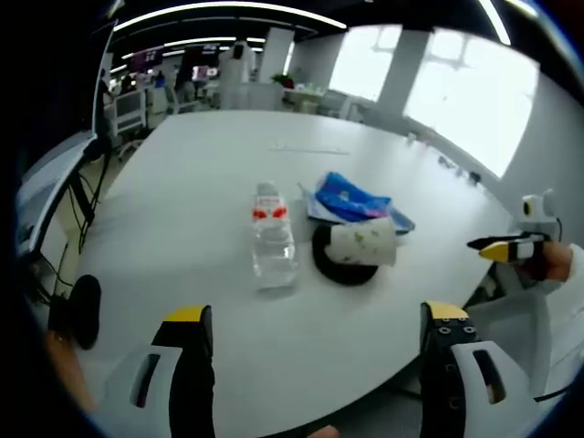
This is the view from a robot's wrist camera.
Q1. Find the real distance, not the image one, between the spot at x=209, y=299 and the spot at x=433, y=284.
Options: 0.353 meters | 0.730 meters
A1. 0.353 meters

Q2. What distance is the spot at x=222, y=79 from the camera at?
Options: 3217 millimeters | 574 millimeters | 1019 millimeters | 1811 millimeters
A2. 1811 millimeters

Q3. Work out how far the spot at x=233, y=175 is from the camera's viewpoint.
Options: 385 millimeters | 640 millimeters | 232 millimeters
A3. 385 millimeters

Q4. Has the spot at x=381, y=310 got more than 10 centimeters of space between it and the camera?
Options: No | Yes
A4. Yes

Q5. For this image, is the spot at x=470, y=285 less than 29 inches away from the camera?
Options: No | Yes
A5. Yes

